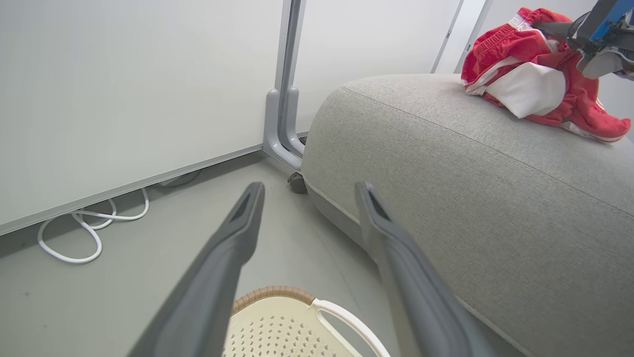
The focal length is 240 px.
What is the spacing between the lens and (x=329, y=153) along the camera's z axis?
0.47 meters

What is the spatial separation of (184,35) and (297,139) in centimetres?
43.1

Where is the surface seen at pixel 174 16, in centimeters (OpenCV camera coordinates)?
(-24.6, -26.8, 40.3)

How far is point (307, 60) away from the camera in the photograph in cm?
69.5

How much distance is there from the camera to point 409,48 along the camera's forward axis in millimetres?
1056

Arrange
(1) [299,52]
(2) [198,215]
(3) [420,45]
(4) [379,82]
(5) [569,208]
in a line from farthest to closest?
(3) [420,45] → (1) [299,52] → (2) [198,215] → (4) [379,82] → (5) [569,208]

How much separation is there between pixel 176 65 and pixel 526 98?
0.58 metres

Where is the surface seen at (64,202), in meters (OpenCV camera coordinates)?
(-0.452, 0.055, 0.409)

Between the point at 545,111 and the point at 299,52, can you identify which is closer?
the point at 545,111

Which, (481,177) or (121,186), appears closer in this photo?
(481,177)

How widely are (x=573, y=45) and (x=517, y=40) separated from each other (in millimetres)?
66

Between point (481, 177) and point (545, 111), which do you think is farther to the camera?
point (545, 111)

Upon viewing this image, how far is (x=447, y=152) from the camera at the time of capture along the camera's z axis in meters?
0.33

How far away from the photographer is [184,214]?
54.8 centimetres

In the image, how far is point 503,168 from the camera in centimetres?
29.0

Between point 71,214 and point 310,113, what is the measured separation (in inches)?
26.24

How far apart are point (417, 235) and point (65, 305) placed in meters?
0.56

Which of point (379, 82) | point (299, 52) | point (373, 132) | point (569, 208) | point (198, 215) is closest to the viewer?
point (569, 208)

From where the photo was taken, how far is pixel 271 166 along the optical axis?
0.77 metres

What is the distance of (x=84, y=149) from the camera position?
399 mm

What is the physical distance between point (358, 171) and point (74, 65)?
18.46 inches

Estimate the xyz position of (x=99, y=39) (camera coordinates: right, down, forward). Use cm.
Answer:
(-32.8, -19.9, 34.6)

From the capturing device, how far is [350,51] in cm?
79.9
